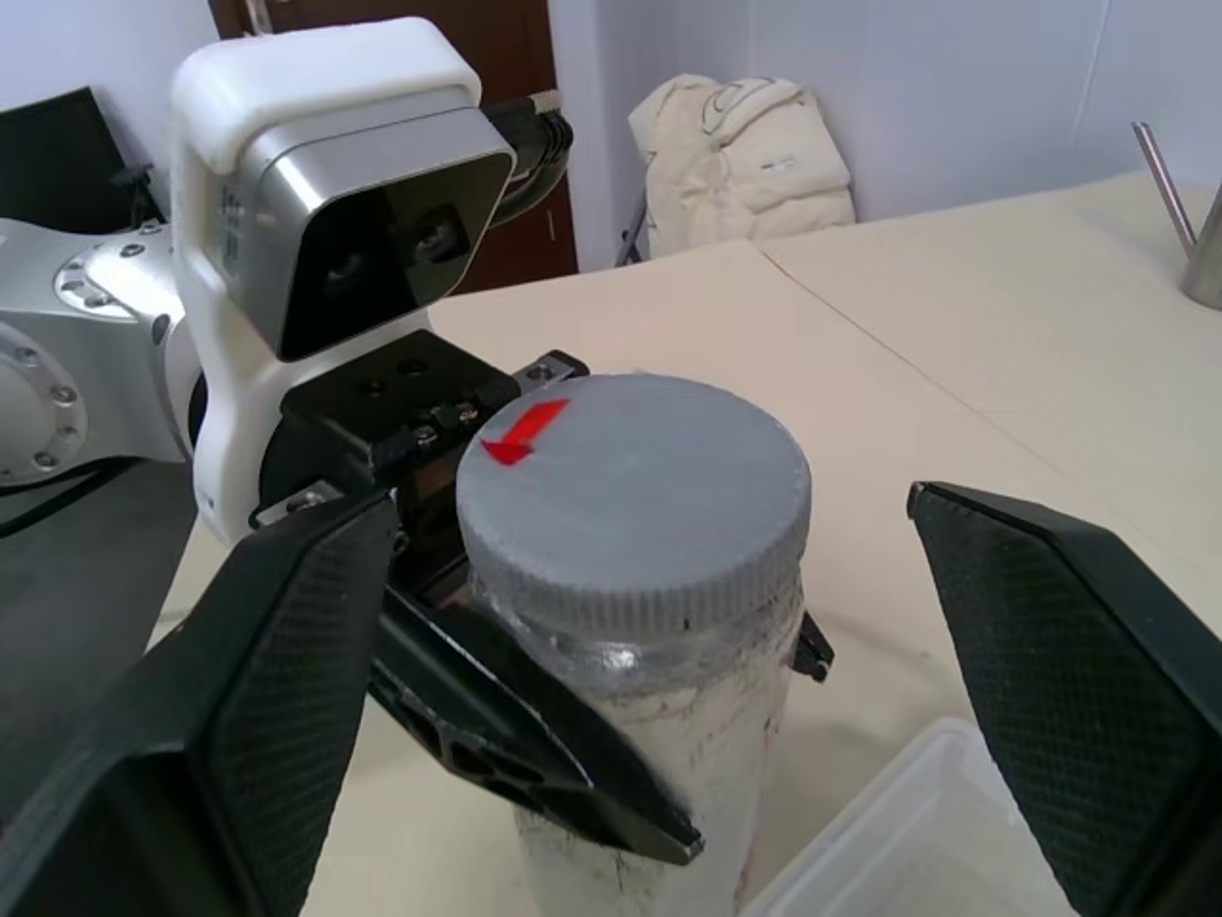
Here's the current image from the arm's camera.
A gripper closing on the grey lid needs an opening of about 47 millimetres.
The grey lid lies at roughly 98 millimetres from the camera.
